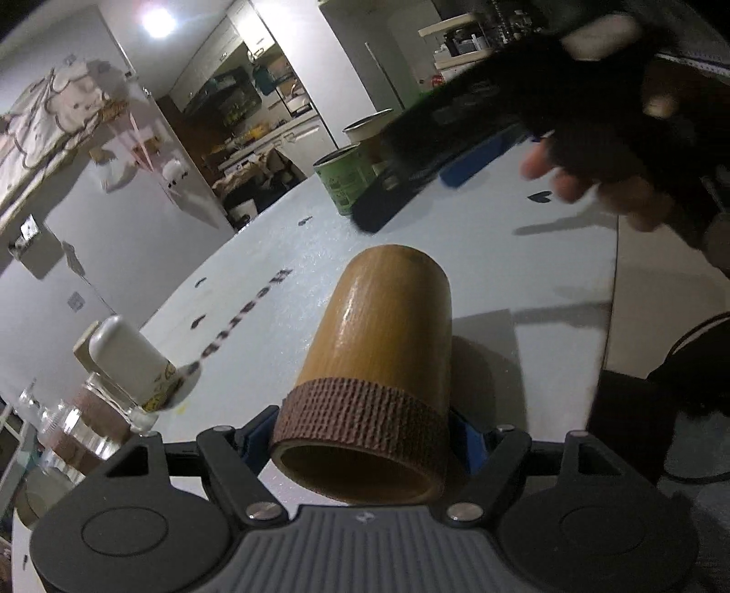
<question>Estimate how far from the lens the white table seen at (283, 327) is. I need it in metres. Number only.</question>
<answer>0.310</answer>
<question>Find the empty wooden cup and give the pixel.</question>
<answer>(383, 345)</answer>
